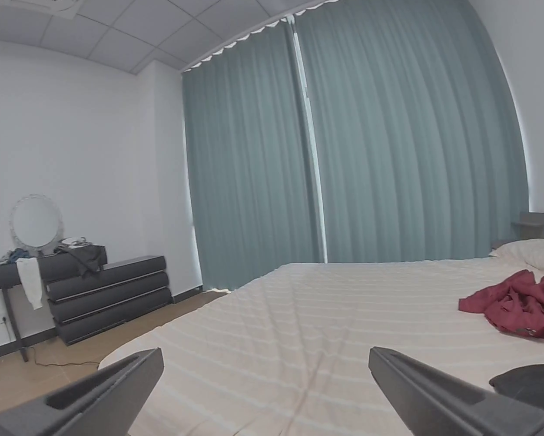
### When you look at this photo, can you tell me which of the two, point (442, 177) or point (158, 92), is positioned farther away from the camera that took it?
Point (158, 92)

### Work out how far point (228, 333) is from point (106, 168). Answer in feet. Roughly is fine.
8 ft

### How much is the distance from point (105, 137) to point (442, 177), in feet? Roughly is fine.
11 ft

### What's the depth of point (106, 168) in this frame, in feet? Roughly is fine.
7 ft

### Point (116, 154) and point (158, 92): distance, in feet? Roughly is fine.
3 ft

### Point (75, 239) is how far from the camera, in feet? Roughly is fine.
5 ft

